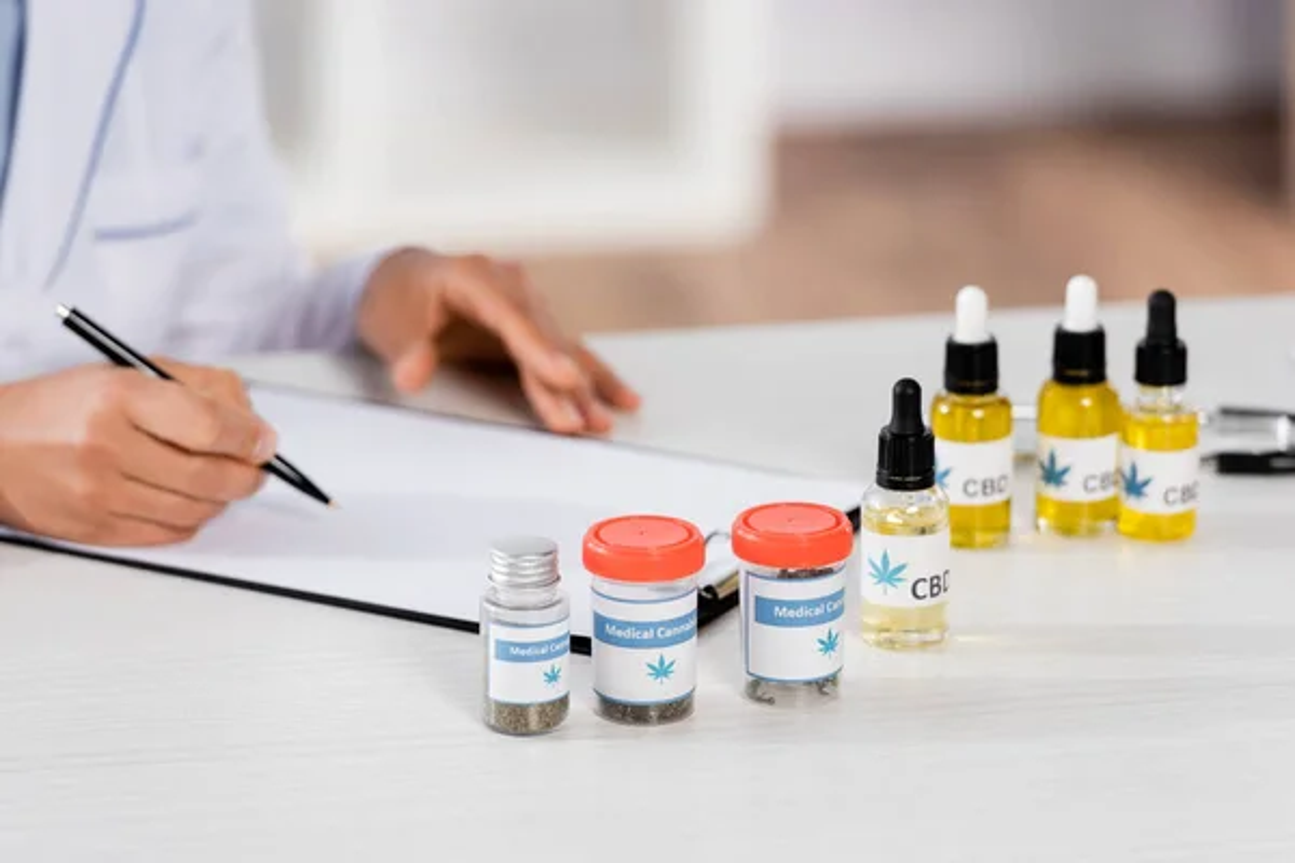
> need distance the cbd oil bottle at pixel (905,533) to the black dropper cap at pixel (905,443)
As the crow flies, the cbd oil bottle at pixel (905,533) to the black dropper cap at pixel (905,443) is 4 cm.
> Please tell me whether the spot at (1125,324) or the red jar lid at pixel (644,549) is farther from the camera.
Between the spot at (1125,324) and the red jar lid at pixel (644,549), the one lying at greater depth is the spot at (1125,324).
> Estimate the distance that separates the black pen at pixel (156,372) and the red jar lid at pixel (644,549).
The actual distance between the black pen at pixel (156,372) and the red jar lid at pixel (644,549) is close to 29 cm.
> The spot at (590,700) is how far from the spot at (1125,324)?
The straight-line distance between the spot at (1125,324) and the spot at (590,700) is 57 cm.
> I'd like the distance from the camera to the black pen at pixel (156,372).
The distance from the camera to the black pen at pixel (156,372) is 135 cm.
> Say how far the spot at (121,570) is from the spot at (456,704).
The spot at (121,570) and the spot at (456,704) are 20 cm apart.
> Depth to the cbd oil bottle at pixel (905,533), please.
In this image, the depth of the cbd oil bottle at pixel (905,533) is roughly 122 cm.
> Depth to the spot at (456,704), please.
Judging by eye, the spot at (456,704) is 118 cm from the camera.
